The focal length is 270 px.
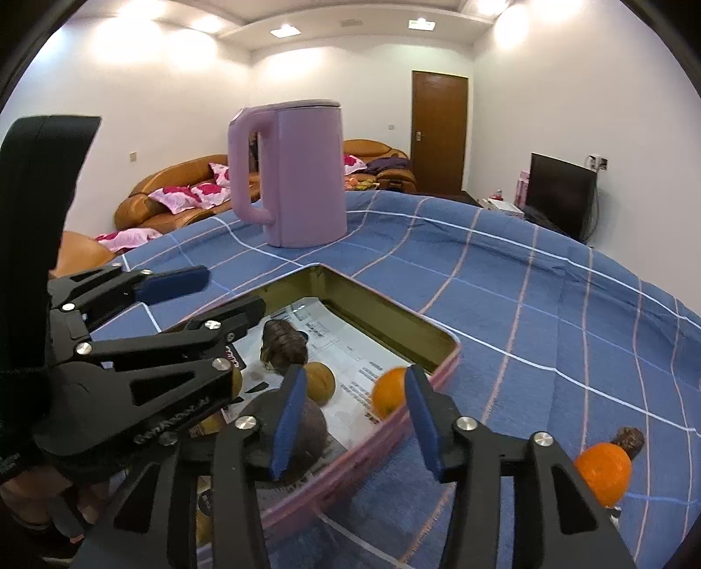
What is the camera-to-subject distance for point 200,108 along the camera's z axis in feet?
7.723

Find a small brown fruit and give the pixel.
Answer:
(631, 438)

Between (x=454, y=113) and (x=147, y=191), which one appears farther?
(x=454, y=113)

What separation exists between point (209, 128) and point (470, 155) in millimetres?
3866

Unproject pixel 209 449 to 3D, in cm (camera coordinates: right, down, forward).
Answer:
(-4.4, 4.5, 6.5)

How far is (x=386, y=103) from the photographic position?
325.6cm

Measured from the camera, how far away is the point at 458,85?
2.917 meters

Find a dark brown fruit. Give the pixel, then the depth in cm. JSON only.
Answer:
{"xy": [283, 346], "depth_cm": 17.2}

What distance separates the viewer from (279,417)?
0.080 meters

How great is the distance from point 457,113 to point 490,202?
252.5 centimetres

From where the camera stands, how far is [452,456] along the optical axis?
0.064 metres

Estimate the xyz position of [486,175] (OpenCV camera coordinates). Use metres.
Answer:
(1.740, -1.646, 2.923)

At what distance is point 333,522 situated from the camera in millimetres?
106

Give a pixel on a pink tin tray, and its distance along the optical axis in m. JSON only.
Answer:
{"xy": [443, 346], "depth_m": 0.167}

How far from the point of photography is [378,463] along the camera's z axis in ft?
0.430

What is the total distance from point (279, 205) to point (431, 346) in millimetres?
286

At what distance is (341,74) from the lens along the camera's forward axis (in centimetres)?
303.8

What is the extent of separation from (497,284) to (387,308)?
17.7cm

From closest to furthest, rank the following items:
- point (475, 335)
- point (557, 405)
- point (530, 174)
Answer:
point (557, 405) → point (475, 335) → point (530, 174)

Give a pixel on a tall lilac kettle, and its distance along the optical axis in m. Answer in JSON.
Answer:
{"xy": [292, 175], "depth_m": 0.329}

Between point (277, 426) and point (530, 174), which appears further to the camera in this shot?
point (530, 174)

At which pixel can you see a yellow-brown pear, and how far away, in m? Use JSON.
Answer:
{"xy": [321, 384], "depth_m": 0.162}
